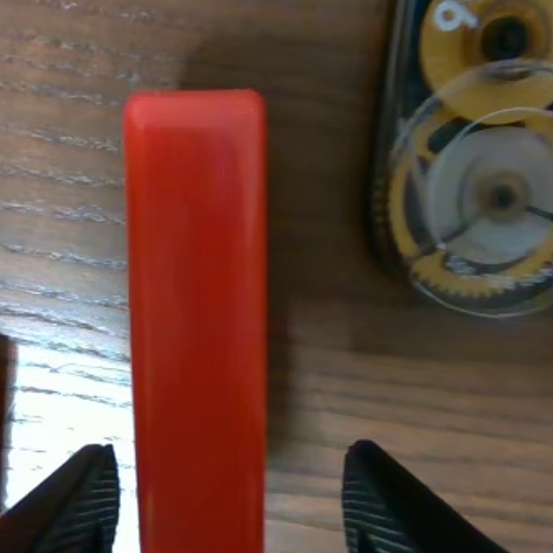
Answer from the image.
Distance from the claw tips to the red flat-sided bar at [195, 132] is estimated at 6 cm.
